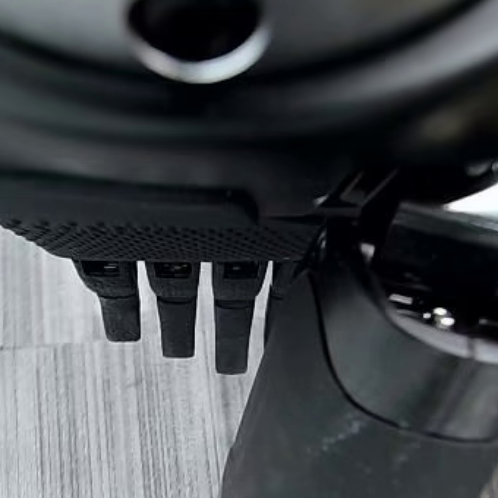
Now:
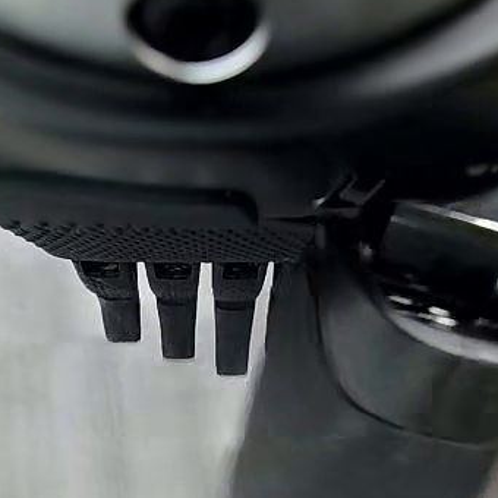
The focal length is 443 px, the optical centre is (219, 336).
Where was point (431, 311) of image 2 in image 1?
on the gripper
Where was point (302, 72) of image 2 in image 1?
on the gripper
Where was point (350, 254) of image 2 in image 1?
on the gripper
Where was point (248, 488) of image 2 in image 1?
on the gripper
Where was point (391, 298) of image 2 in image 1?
on the gripper
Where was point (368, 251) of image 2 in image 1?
on the gripper
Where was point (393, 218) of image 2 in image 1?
on the gripper
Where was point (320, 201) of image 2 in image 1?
on the gripper
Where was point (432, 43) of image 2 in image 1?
on the gripper
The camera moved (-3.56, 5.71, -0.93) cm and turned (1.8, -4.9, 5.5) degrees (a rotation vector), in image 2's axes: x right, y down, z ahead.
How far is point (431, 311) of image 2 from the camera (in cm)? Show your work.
Same point in image 1: it moves with the camera, so can't triangulate
Depth by eye: about 5.7 cm
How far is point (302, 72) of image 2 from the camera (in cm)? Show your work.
Same point in image 1: it moves with the camera, so can't triangulate
Depth by eye: about 4.4 cm
